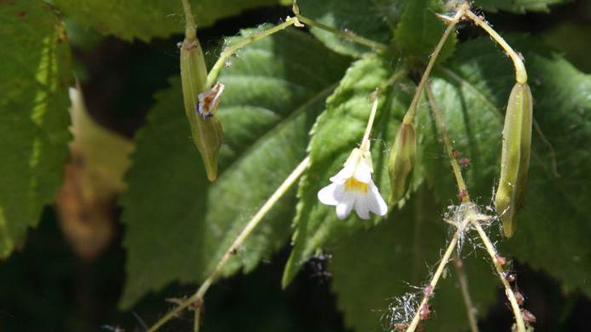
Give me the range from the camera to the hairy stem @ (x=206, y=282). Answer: Maybe 0.126 metres.
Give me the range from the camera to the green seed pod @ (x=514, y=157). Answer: Maybe 0.105 metres.
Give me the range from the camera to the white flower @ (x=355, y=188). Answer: Maybe 0.112 metres.
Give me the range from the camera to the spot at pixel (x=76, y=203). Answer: Maybe 0.193 metres.
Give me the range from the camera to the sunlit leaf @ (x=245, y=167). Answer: Maybe 0.137 metres.
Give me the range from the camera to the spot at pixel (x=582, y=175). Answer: Maybe 0.121 metres.
